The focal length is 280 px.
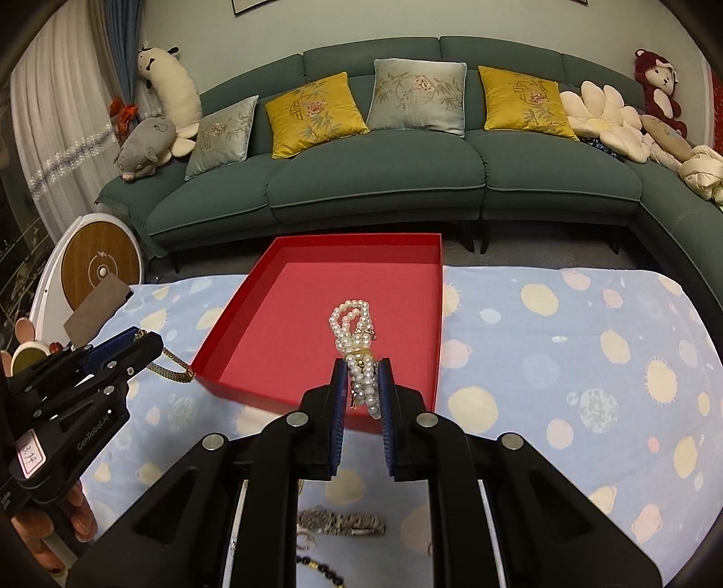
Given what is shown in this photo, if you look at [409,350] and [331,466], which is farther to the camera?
[409,350]

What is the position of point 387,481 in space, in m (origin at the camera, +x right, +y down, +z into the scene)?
(0.020, 0.152, 0.187)

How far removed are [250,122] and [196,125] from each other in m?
0.465

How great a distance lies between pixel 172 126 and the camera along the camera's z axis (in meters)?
1.045

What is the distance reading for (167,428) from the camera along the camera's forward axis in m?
0.240

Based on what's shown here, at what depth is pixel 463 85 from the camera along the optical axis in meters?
0.891

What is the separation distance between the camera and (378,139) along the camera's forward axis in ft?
3.016

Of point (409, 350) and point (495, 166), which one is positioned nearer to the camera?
point (409, 350)

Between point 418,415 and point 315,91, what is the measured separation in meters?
1.342

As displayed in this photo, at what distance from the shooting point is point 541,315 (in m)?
0.277

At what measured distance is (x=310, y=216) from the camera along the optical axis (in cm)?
88.2

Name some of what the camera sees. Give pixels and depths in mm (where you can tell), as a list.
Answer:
- spotted blue cloth (565, 362): 227 mm
- metal watch (344, 523): 162 mm
- bundled pearl necklace (357, 344)

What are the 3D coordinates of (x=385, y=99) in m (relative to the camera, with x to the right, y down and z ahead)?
(0.100, -0.821, 0.971)

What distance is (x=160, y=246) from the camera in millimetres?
1089

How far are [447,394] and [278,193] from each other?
0.832 m

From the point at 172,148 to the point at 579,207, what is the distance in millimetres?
1865

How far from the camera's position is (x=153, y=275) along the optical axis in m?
1.175

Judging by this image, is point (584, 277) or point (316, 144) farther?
point (316, 144)
